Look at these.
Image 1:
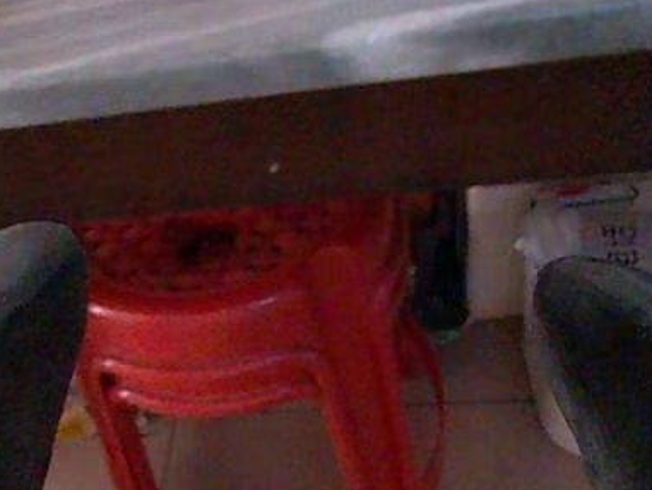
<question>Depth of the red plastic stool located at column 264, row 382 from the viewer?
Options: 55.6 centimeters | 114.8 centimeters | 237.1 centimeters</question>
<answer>55.6 centimeters</answer>
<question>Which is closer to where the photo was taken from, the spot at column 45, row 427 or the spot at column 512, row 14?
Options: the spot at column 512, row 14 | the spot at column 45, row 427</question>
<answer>the spot at column 45, row 427</answer>
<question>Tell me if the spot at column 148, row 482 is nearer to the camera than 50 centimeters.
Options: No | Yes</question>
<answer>No</answer>
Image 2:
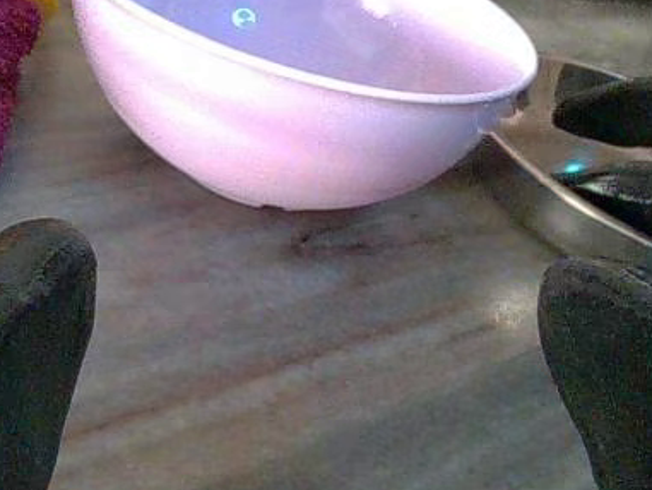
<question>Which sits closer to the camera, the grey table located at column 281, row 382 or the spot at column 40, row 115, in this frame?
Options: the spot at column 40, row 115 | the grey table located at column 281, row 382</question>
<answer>the grey table located at column 281, row 382</answer>
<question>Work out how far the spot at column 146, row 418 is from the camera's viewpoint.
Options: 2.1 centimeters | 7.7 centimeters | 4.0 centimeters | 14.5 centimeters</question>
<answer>14.5 centimeters</answer>
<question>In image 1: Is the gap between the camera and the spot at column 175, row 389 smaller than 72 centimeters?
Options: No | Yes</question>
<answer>Yes</answer>
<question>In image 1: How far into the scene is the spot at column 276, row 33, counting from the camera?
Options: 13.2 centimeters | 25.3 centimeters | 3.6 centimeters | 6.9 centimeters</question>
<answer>25.3 centimeters</answer>
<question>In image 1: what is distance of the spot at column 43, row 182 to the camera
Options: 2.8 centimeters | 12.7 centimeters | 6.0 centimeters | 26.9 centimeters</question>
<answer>26.9 centimeters</answer>
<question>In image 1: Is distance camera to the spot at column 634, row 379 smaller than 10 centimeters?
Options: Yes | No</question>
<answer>Yes</answer>
